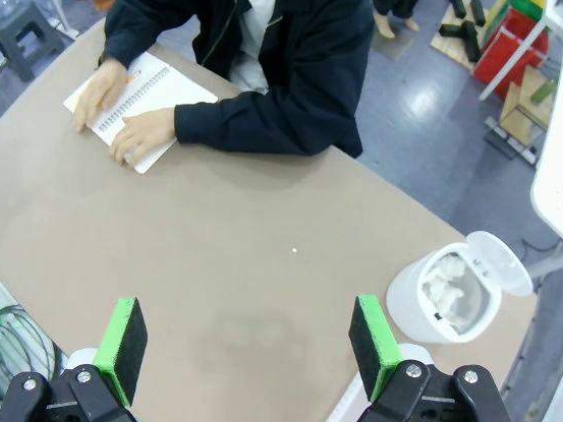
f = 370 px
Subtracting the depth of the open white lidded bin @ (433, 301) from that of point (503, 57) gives 1.160 m.
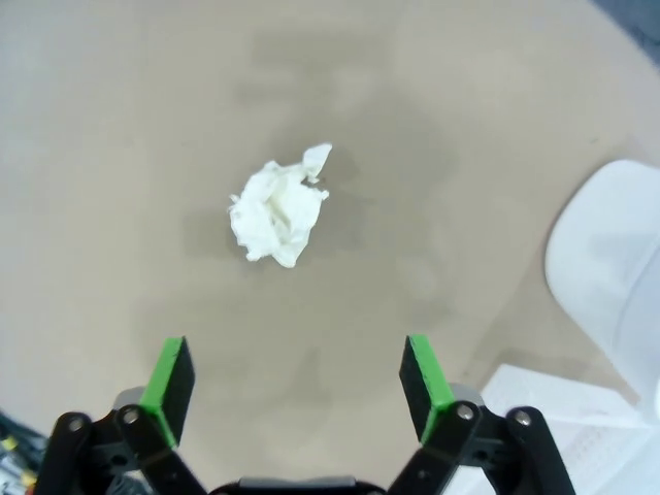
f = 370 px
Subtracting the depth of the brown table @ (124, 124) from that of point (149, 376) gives 0.078 m.
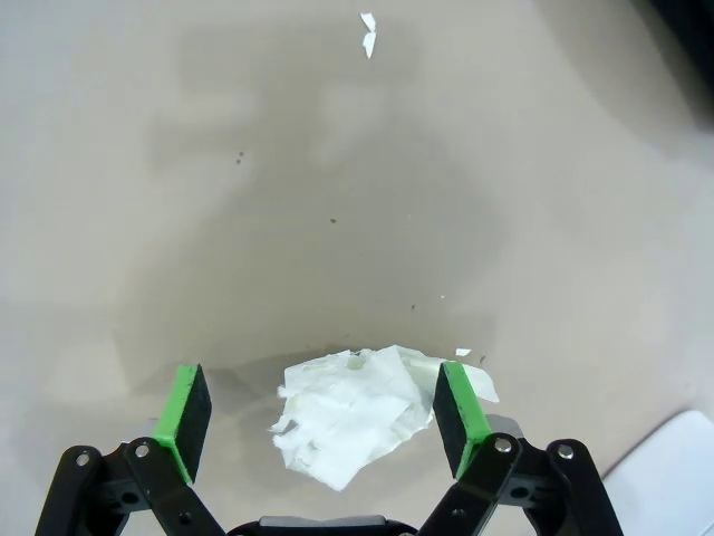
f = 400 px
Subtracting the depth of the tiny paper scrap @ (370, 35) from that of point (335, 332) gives 0.038 m.
